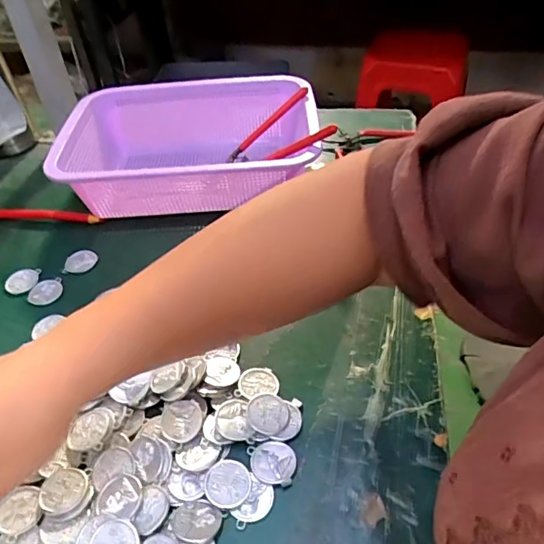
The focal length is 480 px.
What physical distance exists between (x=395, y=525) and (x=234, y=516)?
0.315ft

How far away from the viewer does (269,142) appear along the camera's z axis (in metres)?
0.59

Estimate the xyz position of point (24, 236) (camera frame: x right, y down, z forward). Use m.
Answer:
(-0.253, -0.037, 0.490)

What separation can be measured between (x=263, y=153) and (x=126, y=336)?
40.1 cm

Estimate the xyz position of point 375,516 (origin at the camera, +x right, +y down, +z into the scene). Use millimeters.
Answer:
(62, 147, 289)

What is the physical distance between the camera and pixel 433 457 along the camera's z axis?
1.028 feet

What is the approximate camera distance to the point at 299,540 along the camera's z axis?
0.927 ft

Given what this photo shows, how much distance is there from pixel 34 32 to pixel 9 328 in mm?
334

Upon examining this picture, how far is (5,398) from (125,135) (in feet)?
1.36

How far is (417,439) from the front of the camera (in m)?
0.32

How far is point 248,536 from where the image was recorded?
0.934 feet

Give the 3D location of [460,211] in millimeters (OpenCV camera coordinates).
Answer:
(93, -30, 237)

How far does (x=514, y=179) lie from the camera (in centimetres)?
22.0

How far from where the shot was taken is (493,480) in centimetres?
20.7

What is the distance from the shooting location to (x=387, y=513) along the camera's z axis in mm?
290

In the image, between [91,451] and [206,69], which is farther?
[206,69]

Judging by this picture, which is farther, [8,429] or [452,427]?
[452,427]

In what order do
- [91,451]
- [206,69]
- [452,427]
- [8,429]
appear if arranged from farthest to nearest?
[206,69], [452,427], [91,451], [8,429]

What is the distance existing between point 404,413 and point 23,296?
34.4 centimetres

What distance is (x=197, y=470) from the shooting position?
1.013 feet

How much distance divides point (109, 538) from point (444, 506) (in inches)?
7.23

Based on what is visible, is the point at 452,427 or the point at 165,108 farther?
the point at 452,427

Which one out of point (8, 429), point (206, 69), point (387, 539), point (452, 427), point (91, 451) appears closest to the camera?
point (8, 429)
